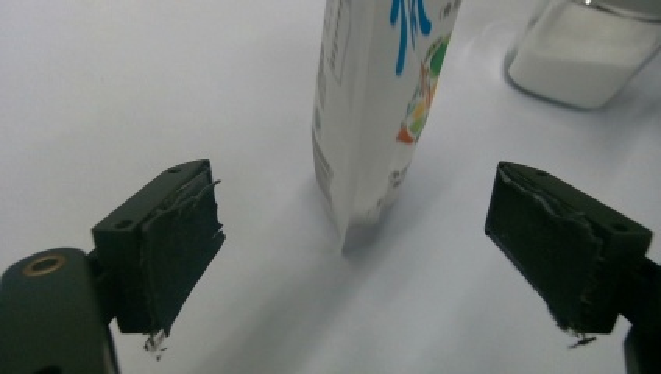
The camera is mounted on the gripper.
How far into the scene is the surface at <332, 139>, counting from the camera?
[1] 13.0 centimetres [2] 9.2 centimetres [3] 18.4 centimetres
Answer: [1] 13.0 centimetres
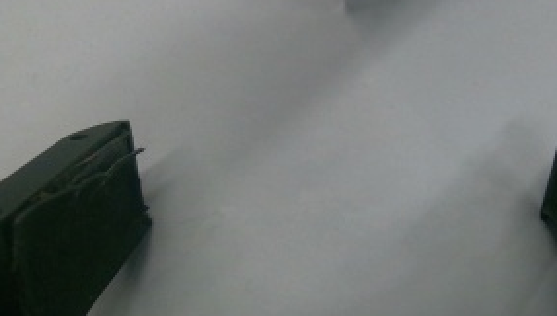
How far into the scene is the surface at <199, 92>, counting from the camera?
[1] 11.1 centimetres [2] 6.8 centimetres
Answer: [1] 11.1 centimetres
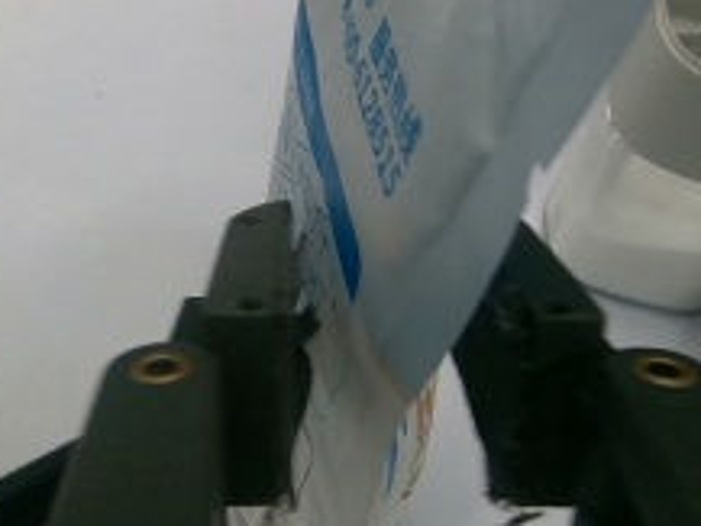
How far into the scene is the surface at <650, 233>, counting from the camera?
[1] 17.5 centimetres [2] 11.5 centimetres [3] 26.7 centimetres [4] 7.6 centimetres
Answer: [3] 26.7 centimetres
